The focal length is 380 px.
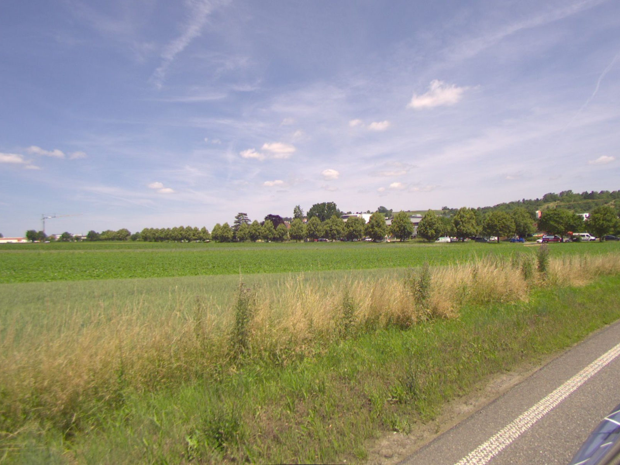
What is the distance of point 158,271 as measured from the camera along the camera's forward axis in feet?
75.9

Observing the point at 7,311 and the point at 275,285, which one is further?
the point at 275,285

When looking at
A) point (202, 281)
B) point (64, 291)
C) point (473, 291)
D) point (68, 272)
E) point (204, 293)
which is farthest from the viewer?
point (68, 272)

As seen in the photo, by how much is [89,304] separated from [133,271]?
13.9 m

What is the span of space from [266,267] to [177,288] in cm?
1332

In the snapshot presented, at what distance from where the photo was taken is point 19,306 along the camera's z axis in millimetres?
9862

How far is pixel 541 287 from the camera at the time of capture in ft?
29.5

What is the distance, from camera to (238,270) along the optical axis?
967 inches

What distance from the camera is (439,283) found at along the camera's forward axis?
861 centimetres

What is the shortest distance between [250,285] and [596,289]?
34.4 feet

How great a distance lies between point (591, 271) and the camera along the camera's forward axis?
1191 cm

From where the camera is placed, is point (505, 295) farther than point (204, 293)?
No

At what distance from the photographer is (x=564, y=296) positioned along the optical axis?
8.00 m

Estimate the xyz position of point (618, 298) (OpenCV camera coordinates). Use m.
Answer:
(6.35, 1.32, 7.99)

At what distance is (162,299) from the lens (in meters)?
11.0

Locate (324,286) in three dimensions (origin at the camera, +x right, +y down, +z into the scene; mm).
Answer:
(468, 1714, 12792)

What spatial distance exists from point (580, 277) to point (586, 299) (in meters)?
3.20

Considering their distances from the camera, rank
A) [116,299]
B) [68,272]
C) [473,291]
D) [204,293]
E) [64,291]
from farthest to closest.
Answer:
1. [68,272]
2. [64,291]
3. [204,293]
4. [116,299]
5. [473,291]

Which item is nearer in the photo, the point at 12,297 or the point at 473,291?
the point at 473,291

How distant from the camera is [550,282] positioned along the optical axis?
9.70m

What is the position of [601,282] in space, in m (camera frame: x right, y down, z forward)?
(7.50, 1.24, 9.97)

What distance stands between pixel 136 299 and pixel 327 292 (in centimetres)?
537

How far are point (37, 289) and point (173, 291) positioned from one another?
17.3 ft
